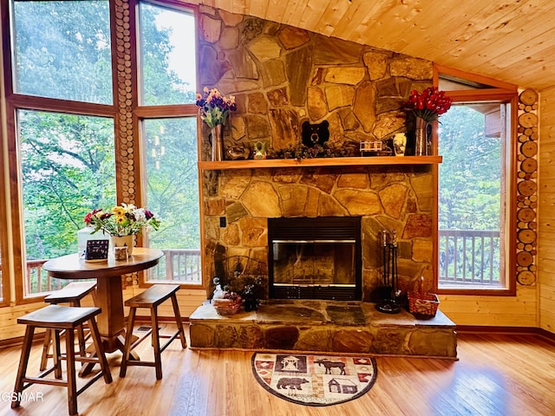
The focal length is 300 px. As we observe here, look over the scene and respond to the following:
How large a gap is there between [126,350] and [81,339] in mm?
480

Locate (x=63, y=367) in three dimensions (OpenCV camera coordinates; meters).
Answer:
(-1.82, 1.36, 2.54)

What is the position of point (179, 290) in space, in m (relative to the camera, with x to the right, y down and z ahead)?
(-1.12, 0.95, 3.43)

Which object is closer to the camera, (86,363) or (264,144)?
(86,363)

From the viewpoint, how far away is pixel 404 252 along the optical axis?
307cm

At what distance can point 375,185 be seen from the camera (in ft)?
10.1

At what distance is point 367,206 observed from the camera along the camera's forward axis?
3088mm

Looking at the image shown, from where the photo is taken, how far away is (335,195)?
311cm

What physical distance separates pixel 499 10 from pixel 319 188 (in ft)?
6.36

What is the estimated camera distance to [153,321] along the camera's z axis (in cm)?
236

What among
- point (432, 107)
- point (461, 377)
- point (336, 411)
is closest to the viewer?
point (336, 411)

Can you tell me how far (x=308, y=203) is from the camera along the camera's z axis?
314cm

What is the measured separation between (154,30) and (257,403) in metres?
3.85

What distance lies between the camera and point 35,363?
2570 mm

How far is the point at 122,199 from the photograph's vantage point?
11.0ft

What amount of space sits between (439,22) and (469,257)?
2.28 metres

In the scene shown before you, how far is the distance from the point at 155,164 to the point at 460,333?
3.75 m

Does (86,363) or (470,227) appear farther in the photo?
(470,227)

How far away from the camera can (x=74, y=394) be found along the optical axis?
76.1 inches

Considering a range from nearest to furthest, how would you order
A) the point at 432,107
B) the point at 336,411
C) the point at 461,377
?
the point at 336,411 → the point at 461,377 → the point at 432,107

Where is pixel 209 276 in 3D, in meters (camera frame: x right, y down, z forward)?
(-0.74, 0.75, 3.25)

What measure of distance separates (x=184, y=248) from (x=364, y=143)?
231 centimetres

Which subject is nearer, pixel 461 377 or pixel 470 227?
pixel 461 377
